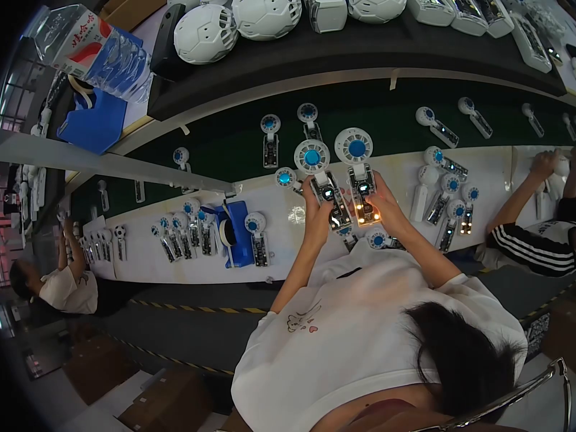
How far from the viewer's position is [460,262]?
3.470 ft

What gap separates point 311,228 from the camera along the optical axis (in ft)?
1.25

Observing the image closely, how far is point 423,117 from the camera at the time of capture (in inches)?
20.97

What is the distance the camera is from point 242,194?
2.309 feet

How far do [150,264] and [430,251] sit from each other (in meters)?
0.98

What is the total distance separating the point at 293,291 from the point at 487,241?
65.9cm

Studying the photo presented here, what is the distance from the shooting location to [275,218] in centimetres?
69.5

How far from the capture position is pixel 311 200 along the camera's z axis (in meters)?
0.39

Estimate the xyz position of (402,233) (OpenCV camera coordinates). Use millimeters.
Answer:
(193, 31, 339)

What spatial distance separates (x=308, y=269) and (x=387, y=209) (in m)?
0.18

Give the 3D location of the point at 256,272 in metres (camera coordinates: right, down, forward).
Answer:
(-0.101, 0.178, 0.685)

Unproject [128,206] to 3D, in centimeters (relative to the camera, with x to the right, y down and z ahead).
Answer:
(-73.4, -3.9, 81.9)

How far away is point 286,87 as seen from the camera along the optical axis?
0.22m

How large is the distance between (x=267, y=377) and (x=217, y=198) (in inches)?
24.67

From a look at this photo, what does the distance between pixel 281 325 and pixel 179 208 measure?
0.61 metres

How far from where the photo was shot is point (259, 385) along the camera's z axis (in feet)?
0.63

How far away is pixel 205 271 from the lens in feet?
2.39
